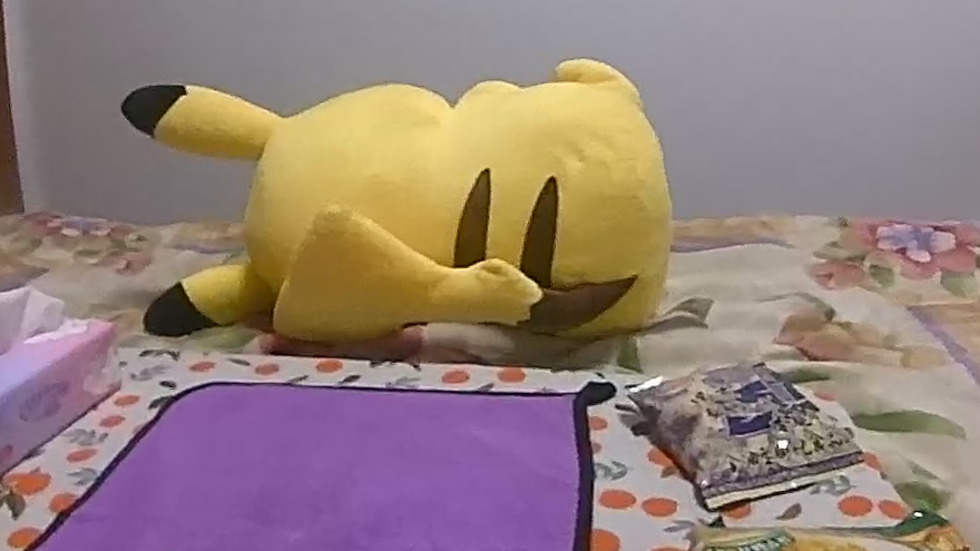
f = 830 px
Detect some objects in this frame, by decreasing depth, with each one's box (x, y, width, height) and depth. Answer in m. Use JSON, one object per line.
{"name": "yellow Pikachu plush toy", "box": [122, 60, 550, 283], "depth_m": 0.681}
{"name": "plastic snack bag", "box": [628, 363, 235, 149], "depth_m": 0.474}

